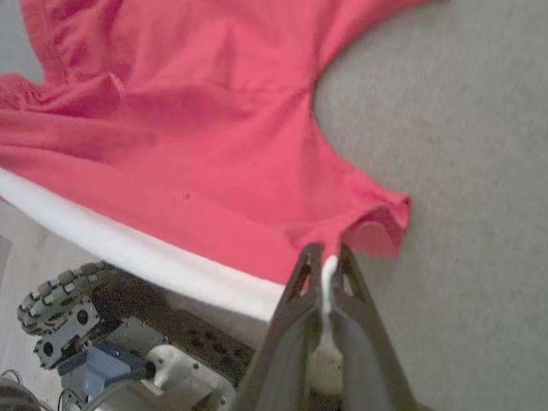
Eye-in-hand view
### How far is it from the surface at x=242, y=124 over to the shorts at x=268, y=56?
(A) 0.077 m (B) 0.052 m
B

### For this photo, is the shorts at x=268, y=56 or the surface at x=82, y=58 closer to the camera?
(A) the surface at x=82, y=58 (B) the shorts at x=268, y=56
B

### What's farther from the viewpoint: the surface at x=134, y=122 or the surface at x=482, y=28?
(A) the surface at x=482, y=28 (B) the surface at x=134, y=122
B

